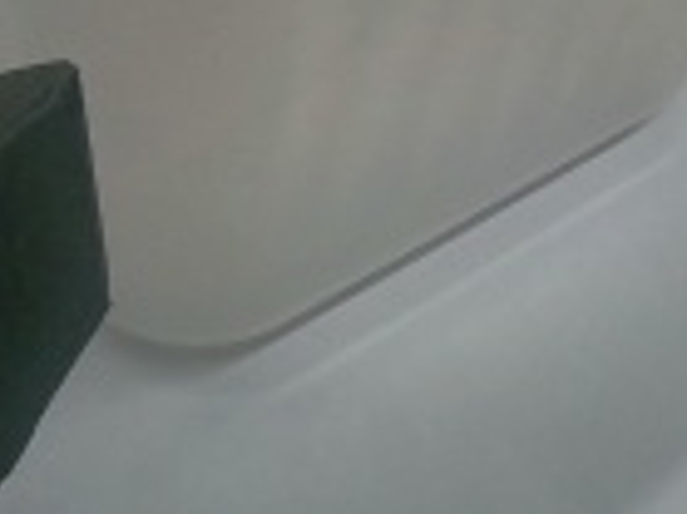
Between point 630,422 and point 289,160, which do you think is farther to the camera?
point 630,422

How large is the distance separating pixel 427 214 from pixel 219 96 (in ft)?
0.20

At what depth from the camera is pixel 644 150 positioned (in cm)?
21.0

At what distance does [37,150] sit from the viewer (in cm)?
8.4

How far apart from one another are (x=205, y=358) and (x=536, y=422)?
5.3 cm

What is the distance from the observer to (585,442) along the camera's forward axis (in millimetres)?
168

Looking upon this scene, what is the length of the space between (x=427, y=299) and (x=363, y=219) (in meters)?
0.03

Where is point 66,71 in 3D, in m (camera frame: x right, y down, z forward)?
(-0.026, -0.018, 0.107)

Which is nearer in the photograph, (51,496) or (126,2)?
(126,2)

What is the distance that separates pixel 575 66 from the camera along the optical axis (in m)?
0.17

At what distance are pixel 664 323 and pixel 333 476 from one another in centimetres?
6.4

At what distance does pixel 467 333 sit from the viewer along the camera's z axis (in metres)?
0.18

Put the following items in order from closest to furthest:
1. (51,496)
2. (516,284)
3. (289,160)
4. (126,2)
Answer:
(126,2), (289,160), (51,496), (516,284)

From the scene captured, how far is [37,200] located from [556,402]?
0.11m

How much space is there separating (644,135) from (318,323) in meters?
0.08

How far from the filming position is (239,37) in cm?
11.4

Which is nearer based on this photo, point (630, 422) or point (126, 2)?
point (126, 2)

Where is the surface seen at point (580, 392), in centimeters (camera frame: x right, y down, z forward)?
(3.9, 2.2, 17.4)

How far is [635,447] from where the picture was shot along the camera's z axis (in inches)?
6.60

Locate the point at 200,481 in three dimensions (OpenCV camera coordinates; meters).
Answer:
(-0.020, 0.032, 0.161)

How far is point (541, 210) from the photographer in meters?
0.20

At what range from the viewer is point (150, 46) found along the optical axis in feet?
0.37

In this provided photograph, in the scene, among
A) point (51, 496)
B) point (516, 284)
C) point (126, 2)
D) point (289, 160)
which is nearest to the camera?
point (126, 2)
